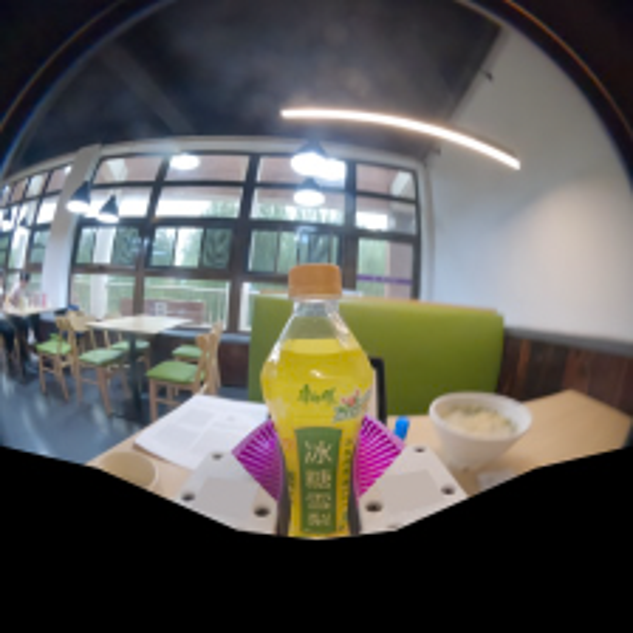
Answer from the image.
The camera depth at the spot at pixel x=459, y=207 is 2.00 m.
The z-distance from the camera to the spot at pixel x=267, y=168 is 2.78 m.
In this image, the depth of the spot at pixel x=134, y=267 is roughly 2.53 m.
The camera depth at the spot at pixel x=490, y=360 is 1.11 m.
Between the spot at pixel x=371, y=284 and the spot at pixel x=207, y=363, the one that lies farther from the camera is the spot at pixel x=371, y=284.
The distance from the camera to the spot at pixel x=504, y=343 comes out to 1.12 m.
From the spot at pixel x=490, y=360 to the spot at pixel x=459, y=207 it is 1.66 m.
